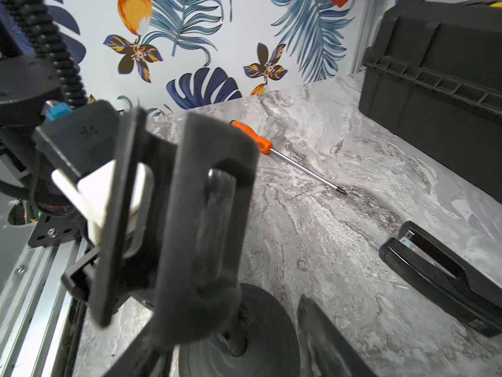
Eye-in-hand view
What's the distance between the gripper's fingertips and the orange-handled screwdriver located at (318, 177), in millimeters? roughly 296 millimeters
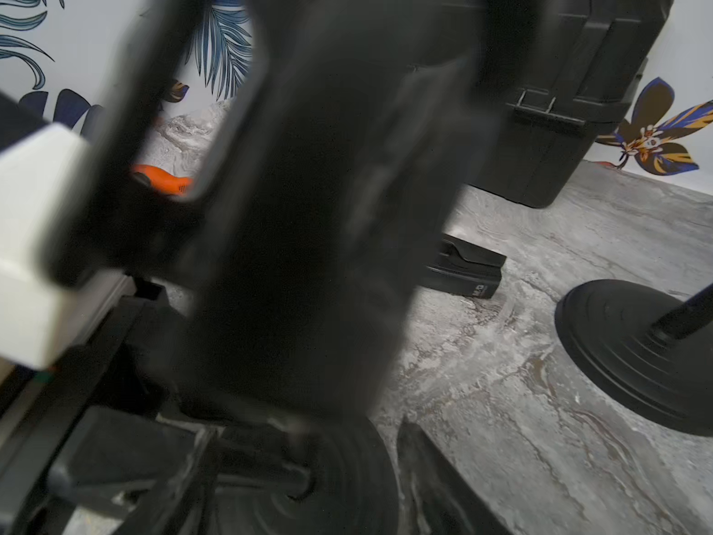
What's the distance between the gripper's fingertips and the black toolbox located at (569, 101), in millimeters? roughly 357 millimeters
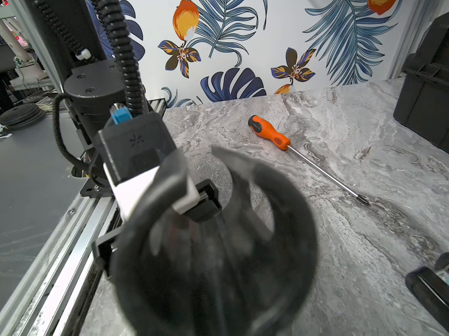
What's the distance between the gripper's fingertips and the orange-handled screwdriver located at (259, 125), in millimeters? roughly 367 millimeters
